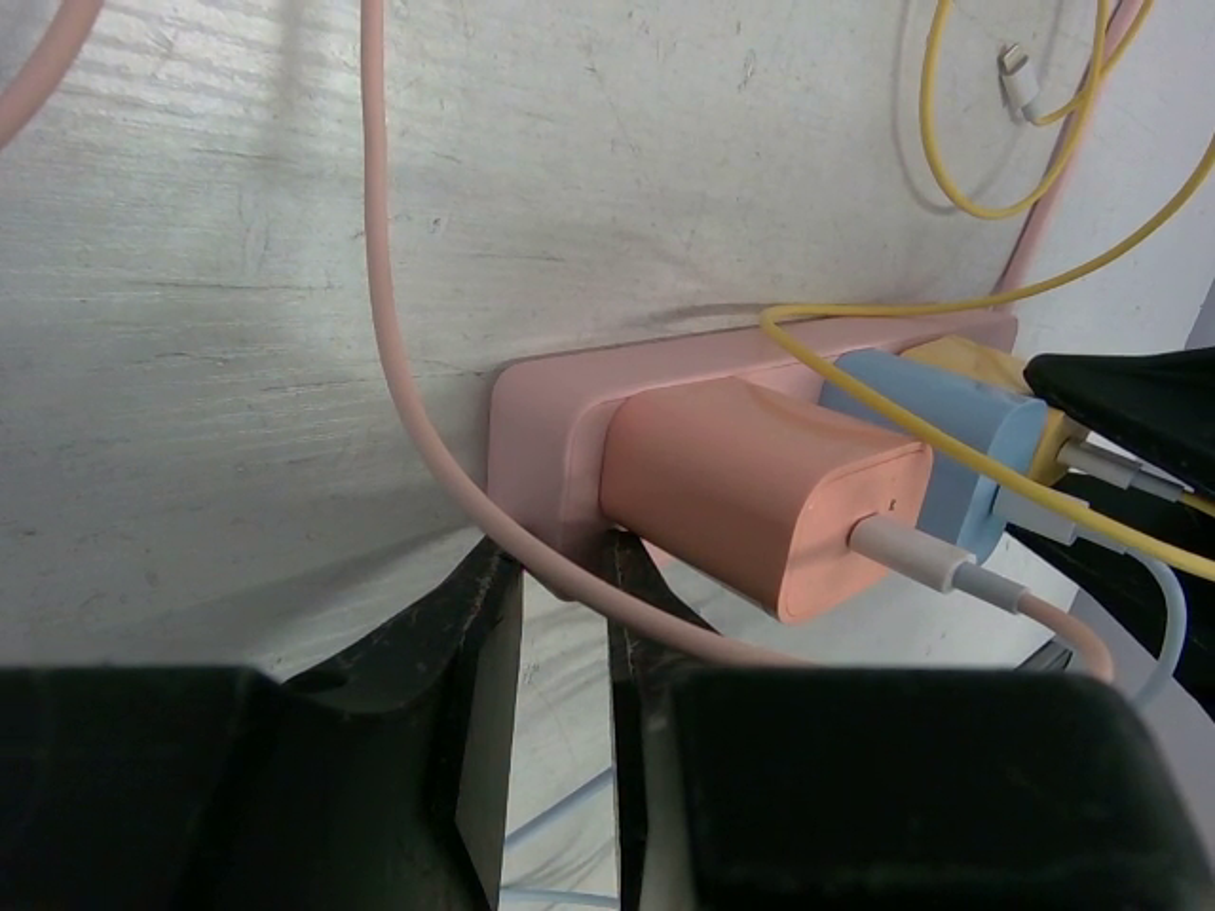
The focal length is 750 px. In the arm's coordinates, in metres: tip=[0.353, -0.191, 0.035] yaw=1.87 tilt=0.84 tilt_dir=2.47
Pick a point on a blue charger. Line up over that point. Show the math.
Blue charger: pixel (997, 422)
Spot straight below the gripper: (566, 546)
Gap right in the picture ≈ 0.082 m
Gap up in the picture ≈ 0.018 m
Picture right, in the arm's axes = (cos(yaw), sin(yaw)) = (cos(1.87), sin(1.87)) = (-0.295, 0.956)
Picture up, in the arm's axes = (-sin(yaw), cos(yaw)) = (-0.956, -0.295)
Move = gap right * picture right + gap up * picture up = 0.082 * (-0.295, 0.956) + 0.018 * (-0.956, -0.295) = (-0.041, 0.073) m
New position = tip + move = (0.353, -0.191) + (-0.041, 0.073) = (0.312, -0.118) m
Length of the move = sqrt((-0.041)^2 + 0.073^2) = 0.084 m
Lined up to begin with (within 0.02 m)? 0.084 >= 0.02, so no
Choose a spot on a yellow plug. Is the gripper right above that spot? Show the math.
Yellow plug: pixel (959, 355)
Spot straight below the gripper: (566, 546)
Gap right in the picture ≈ 0.125 m
Gap up in the picture ≈ 0.018 m
Picture right, in the arm's axes = (cos(yaw), sin(yaw)) = (cos(1.87), sin(1.87)) = (-0.295, 0.956)
Picture up, in the arm's axes = (-sin(yaw), cos(yaw)) = (-0.956, -0.295)
Move = gap right * picture right + gap up * picture up = 0.125 * (-0.295, 0.956) + 0.018 * (-0.956, -0.295) = (-0.054, 0.114) m
New position = tip + move = (0.353, -0.191) + (-0.054, 0.114) = (0.299, -0.077) m
Length of the move = sqrt((-0.054)^2 + 0.114^2) = 0.126 m
Lined up (within 0.02 m)? 0.126 >= 0.02, so no
